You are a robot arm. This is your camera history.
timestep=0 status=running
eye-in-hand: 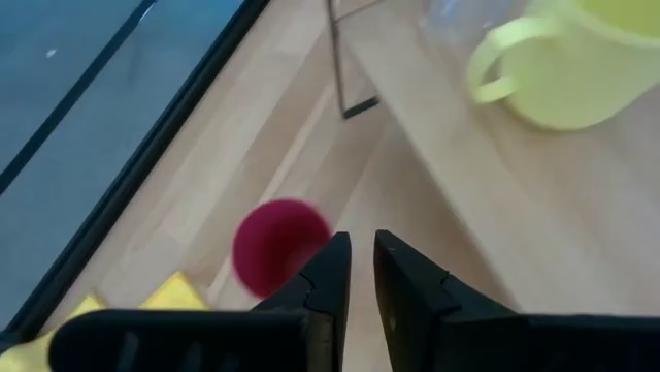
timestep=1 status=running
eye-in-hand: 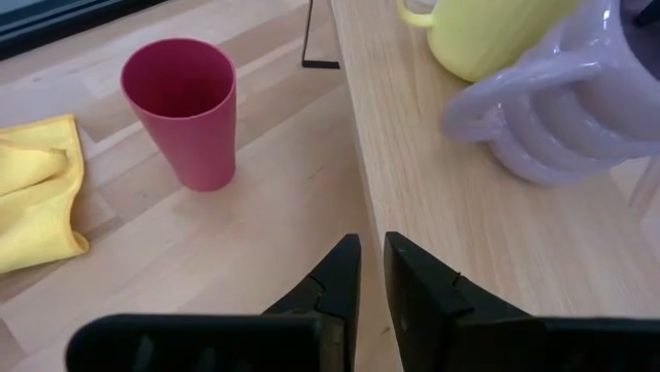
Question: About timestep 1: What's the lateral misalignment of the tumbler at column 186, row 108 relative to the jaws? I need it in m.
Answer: My estimate is 0.146 m left.

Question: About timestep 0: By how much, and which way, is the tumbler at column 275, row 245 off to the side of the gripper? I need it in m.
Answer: 0.063 m left or so.

